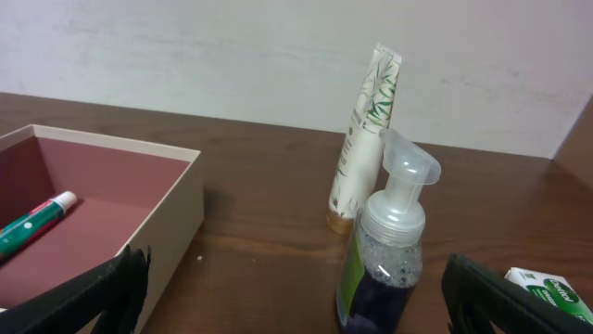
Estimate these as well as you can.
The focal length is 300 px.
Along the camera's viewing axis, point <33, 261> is 27.8cm out.
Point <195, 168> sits 30.3cm from the camera.
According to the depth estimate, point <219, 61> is 54.8cm from the camera.
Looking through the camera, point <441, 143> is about 61.7cm away.
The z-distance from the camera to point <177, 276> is 28.4cm.
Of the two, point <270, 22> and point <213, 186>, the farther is point <270, 22>.
